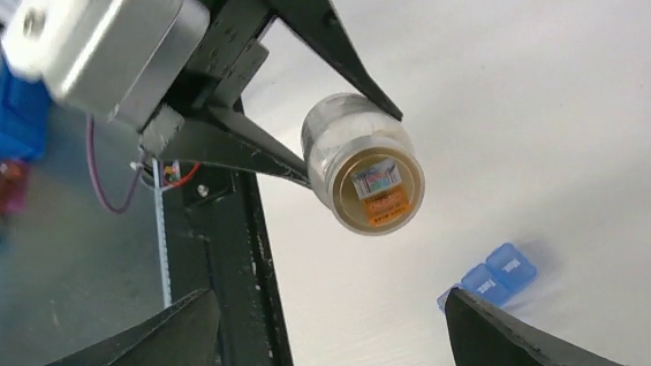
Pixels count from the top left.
Query: Would you say the containers located at 490,275 is less than 61 centimeters from the gripper's fingertips? Return a boolean.
Result: true
